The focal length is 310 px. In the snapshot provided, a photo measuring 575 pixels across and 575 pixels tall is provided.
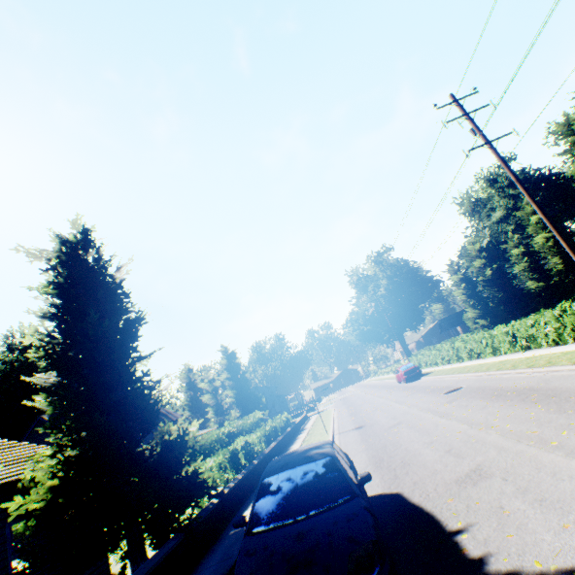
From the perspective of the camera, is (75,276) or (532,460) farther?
(75,276)

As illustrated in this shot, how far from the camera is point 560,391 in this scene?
8432 mm

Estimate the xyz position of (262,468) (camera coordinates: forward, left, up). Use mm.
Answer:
(14644, 1146, -8585)

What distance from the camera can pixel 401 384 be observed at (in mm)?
31479

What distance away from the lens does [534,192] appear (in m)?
54.7

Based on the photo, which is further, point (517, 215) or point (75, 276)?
point (517, 215)

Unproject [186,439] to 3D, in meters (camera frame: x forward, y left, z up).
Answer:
(8.35, 2.70, -4.08)

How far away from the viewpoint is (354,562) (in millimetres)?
3263

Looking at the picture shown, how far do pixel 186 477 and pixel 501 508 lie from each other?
26.5 ft

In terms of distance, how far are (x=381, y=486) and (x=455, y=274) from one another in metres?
44.9

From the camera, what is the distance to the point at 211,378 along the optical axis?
234ft

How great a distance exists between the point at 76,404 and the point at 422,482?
8.71 metres

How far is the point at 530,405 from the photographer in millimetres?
8377

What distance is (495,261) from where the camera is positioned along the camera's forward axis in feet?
143

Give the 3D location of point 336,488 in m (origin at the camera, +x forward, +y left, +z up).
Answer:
(4.51, -0.73, -2.95)

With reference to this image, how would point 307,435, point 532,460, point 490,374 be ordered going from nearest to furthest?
1. point 532,460
2. point 490,374
3. point 307,435

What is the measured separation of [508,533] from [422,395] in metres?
15.4

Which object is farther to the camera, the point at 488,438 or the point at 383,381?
the point at 383,381

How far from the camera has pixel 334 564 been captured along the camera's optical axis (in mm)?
3248

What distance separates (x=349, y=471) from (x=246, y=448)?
12.2 m

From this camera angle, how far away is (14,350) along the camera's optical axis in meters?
47.3

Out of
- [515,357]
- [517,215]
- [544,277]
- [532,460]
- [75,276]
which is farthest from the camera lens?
[517,215]

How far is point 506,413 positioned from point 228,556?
318 inches
